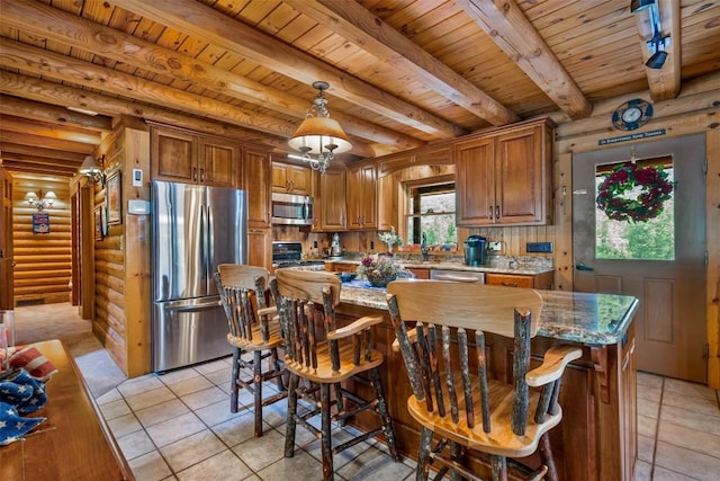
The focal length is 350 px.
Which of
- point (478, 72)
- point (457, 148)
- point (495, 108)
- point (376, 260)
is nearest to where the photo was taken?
point (376, 260)

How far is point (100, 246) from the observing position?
13.9 feet

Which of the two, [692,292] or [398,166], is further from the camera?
[398,166]

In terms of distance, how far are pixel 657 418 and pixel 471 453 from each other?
1.72m

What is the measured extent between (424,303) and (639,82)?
3313 millimetres

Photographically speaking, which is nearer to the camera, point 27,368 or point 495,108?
point 27,368

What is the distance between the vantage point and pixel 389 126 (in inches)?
166

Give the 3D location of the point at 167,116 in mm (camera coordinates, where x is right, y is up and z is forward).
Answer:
(-1881, 1207, 3369)

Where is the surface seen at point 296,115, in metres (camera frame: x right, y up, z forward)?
(-0.60, 1.18, 3.28)

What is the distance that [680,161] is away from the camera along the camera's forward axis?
9.87 ft

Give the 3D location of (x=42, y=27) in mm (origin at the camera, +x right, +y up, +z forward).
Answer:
(-1724, 1153, 1874)

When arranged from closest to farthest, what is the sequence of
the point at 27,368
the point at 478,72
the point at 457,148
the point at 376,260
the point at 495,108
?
the point at 27,368
the point at 376,260
the point at 478,72
the point at 495,108
the point at 457,148

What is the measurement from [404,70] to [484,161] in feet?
6.09

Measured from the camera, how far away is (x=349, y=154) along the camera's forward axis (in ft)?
17.0

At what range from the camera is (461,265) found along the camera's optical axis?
13.3ft

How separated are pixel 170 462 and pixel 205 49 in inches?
103

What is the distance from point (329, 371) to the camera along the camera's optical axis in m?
1.67

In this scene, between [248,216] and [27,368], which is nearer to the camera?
[27,368]

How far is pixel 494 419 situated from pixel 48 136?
5.12 m

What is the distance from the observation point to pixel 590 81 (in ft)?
9.84

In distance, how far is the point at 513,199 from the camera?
365 centimetres

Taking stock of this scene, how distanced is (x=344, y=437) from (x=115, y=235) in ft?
10.2

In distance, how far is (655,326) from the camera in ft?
10.2
